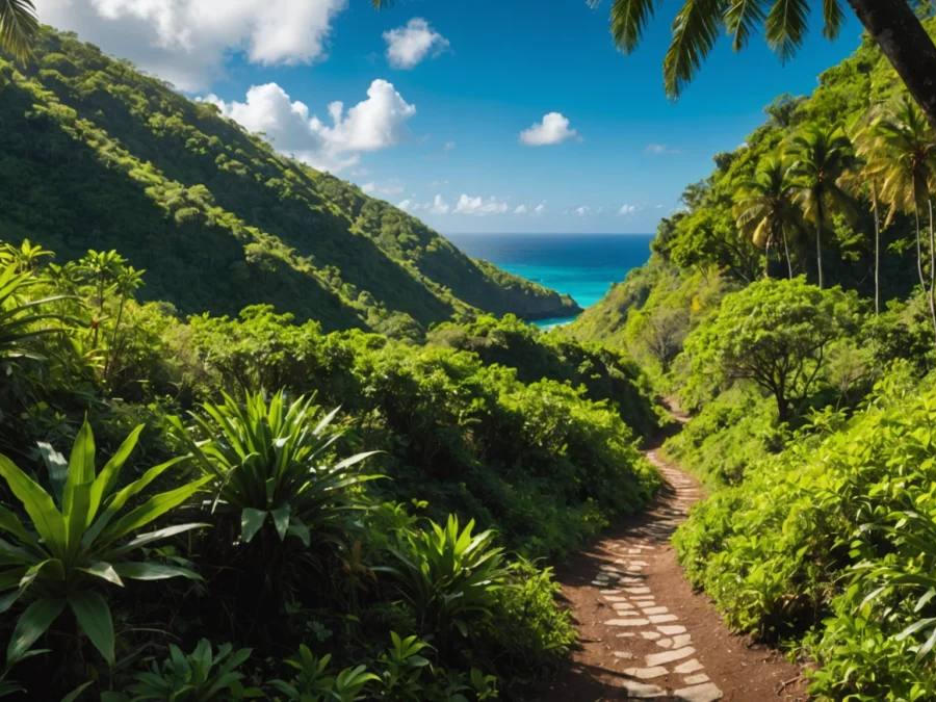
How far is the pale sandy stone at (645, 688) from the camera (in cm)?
428.1
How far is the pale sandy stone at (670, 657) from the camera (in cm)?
493.0
